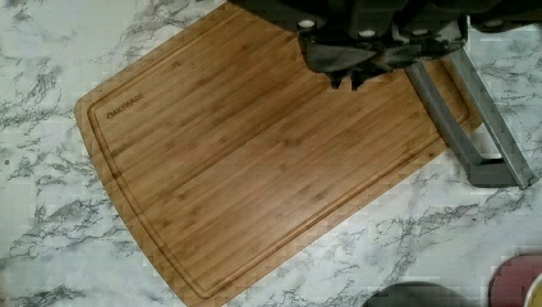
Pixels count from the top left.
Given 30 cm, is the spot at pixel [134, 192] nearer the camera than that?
no
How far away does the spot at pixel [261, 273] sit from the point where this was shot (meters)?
Depth: 0.446 m.
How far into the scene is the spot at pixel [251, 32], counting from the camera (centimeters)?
The depth is 47.1 cm.
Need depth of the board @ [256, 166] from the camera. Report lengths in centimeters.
Maybe 45.5 cm.
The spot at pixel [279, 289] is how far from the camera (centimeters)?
Estimated at 45.2 cm.
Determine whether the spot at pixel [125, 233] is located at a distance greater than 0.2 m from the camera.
yes
